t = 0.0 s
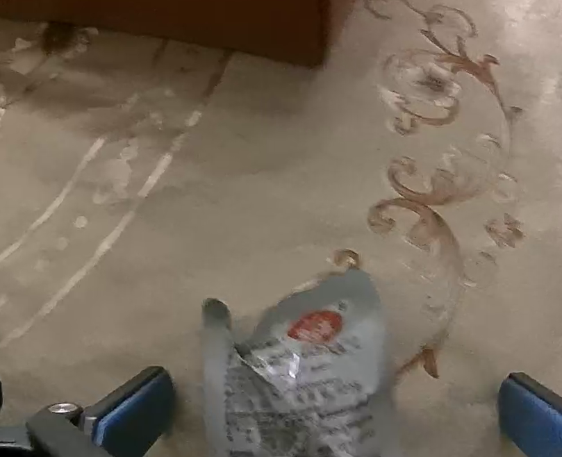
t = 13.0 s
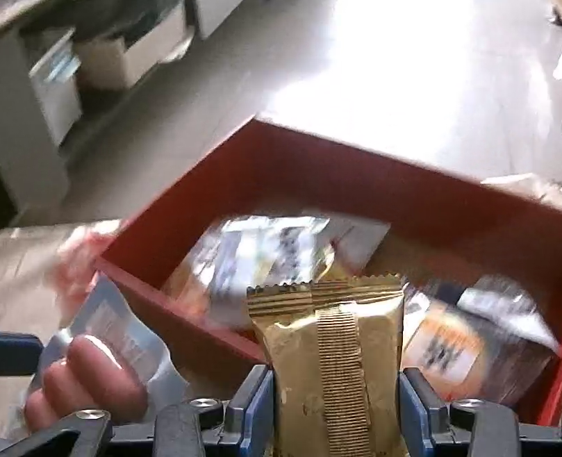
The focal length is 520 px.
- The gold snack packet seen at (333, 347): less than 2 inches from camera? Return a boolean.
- false
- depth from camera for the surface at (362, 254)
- Approximately 14.1 inches.
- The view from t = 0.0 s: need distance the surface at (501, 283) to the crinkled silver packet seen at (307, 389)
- Roughly 2.7 inches in a straight line.
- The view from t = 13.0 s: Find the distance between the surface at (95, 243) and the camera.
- Depth: 16.5 inches.
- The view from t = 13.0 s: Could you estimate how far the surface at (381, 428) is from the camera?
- The camera is 4.9 inches from the surface at (381, 428).
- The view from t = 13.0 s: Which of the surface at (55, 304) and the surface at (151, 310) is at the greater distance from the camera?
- The surface at (55, 304) is further away.
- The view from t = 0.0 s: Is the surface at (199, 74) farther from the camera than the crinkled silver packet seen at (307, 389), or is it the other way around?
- It's the surface at (199, 74).
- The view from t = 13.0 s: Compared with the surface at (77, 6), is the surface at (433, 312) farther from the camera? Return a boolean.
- false
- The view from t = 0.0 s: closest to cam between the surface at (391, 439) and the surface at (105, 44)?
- The surface at (391, 439) is the nearer one.
